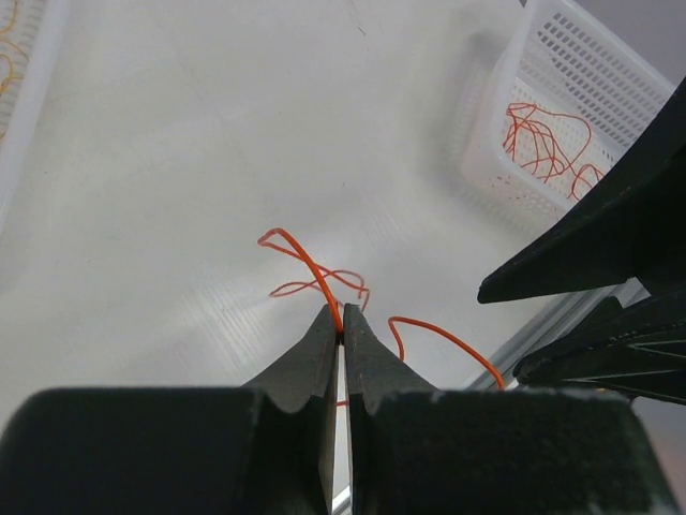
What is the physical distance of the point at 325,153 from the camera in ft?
1.493

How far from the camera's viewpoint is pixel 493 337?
502mm

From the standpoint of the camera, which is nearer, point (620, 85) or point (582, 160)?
point (620, 85)

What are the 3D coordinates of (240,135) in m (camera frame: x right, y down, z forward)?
(-0.105, -0.129, 0.422)

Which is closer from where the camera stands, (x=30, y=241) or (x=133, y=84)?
(x=30, y=241)

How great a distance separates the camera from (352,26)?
0.498m

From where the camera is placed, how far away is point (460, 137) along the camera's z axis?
0.534 meters

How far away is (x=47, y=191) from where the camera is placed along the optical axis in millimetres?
349

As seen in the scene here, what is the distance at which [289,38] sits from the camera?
0.463 m

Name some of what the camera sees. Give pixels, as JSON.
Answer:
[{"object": "strand", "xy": [312, 268]}]

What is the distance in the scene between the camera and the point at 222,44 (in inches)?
16.97

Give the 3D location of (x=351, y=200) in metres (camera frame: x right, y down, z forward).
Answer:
(0.006, -0.069, 0.457)

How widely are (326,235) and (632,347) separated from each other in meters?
0.326

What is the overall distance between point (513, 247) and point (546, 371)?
16.18 inches

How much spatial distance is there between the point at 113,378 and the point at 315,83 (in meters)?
0.356

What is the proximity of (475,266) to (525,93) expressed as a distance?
26.7cm

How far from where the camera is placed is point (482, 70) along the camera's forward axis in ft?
1.872

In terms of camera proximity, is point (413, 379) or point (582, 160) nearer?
point (413, 379)
